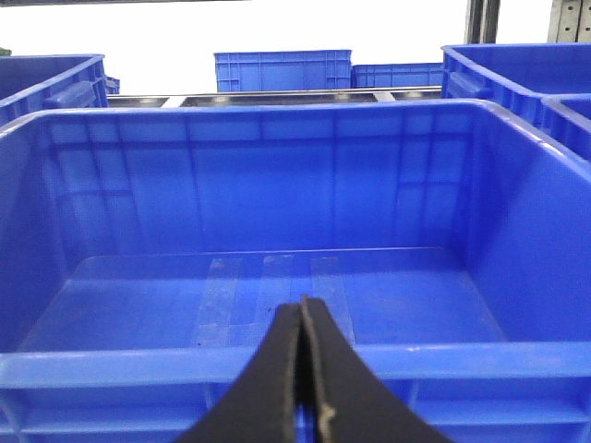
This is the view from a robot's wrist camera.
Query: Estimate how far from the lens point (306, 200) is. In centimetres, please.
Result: 44.6 cm
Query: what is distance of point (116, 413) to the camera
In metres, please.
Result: 0.156 m
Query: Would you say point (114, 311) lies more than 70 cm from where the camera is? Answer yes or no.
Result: no
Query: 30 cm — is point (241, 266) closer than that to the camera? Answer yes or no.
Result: no
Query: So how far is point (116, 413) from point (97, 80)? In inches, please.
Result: 23.8 in
